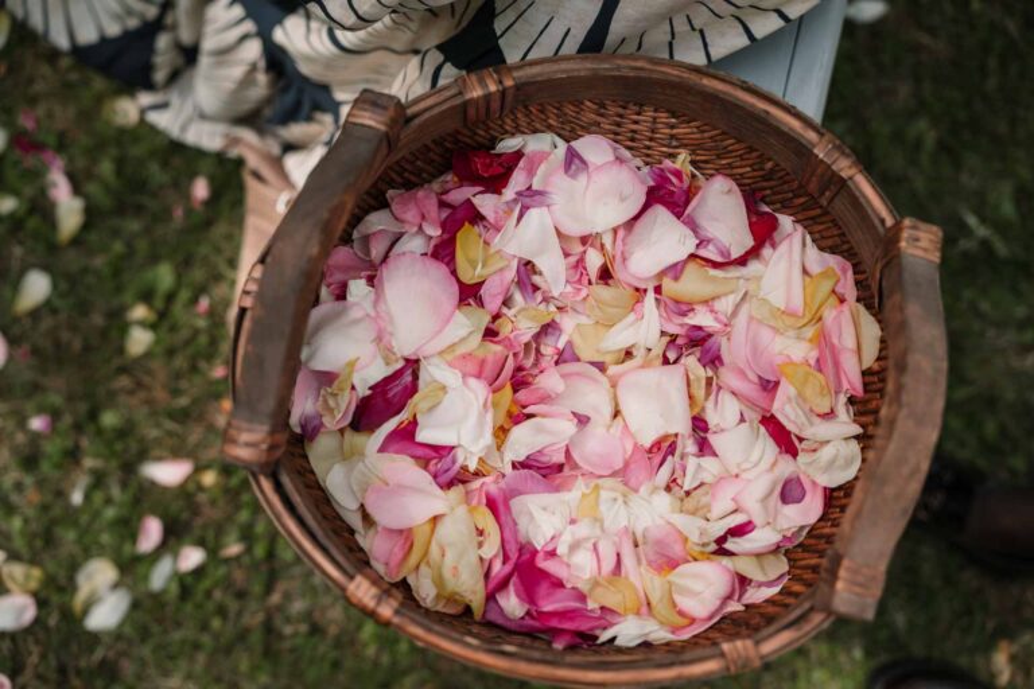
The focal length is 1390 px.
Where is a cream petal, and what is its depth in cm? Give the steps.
Position in the image: (415, 300)
Opposite edges: (411, 355), (416, 255)
Span in pixels = √((416 − 411)² + (355 − 255)²) = 100 px
Physical span ≈ 6.0 cm
Distance = focal length × physical span / span in pixels = 1390 × 6.0 / 100 = 83.4 cm
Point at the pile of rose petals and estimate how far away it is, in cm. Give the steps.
Position in the image: (582, 389)
Opposite edges: (299, 373), (848, 409)
Span in pixels = √((848 − 299)² + (409 − 373)²) = 550 px
Physical span ≈ 33.0 cm
Distance = focal length × physical span / span in pixels = 1390 × 33.0 / 550 = 83.4 cm
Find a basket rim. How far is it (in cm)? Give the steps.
Position in the image: (614, 71)
Opposite edges: (528, 674), (673, 66)
Span in pixels = √((673 − 528)² + (674 − 66)²) = 625 px
Physical span ≈ 35.5 cm
Distance = focal length × physical span / span in pixels = 1390 × 35.5 / 625 = 79.0 cm
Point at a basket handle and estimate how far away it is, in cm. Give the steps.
Position in the image: (897, 423)
Opposite edges: (856, 617), (932, 226)
Span in pixels = √((932 − 856)² + (617 − 226)²) = 398 px
Physical span ≈ 20.9 cm
Distance = focal length × physical span / span in pixels = 1390 × 20.9 / 398 = 73.0 cm
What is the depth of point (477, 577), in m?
0.799
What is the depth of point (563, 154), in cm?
84.4
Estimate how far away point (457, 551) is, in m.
0.796
